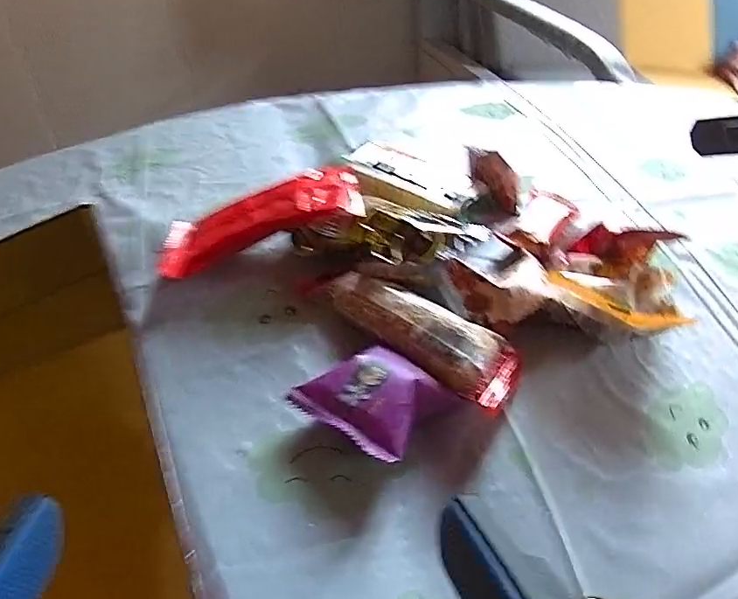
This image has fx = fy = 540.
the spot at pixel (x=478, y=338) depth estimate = 9.2 inches
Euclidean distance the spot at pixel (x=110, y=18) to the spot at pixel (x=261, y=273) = 44.7 inches
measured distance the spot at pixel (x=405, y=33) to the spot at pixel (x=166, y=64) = 24.3 inches
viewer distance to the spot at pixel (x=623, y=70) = 27.6 inches
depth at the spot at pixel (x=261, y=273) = 11.9 inches
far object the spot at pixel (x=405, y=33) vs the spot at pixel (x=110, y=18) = the spot at pixel (x=405, y=33)
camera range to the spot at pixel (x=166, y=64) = 46.6 inches
